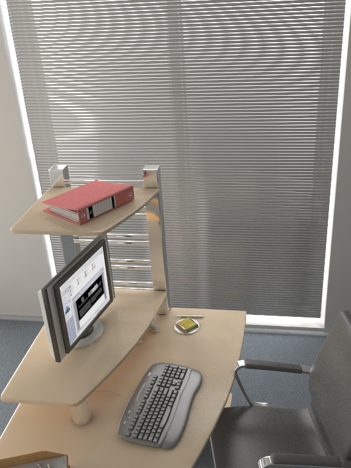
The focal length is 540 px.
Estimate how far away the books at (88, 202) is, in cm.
243.1
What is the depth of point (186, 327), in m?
2.81
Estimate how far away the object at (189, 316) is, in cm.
289.5
